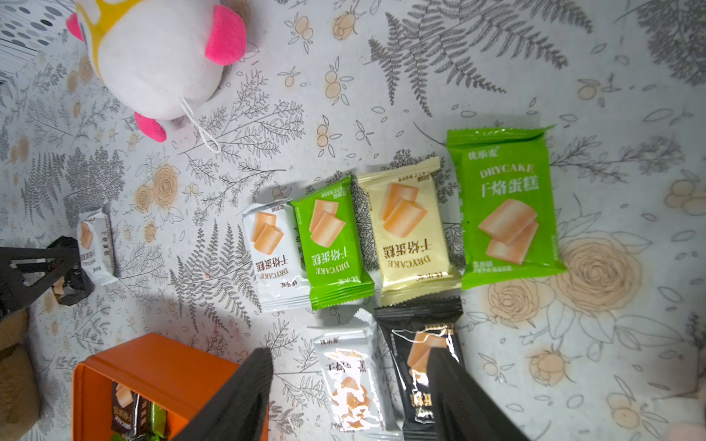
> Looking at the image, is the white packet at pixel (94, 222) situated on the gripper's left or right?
left
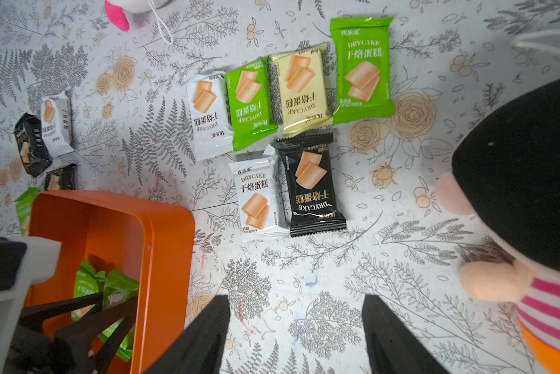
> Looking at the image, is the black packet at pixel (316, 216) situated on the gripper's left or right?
right
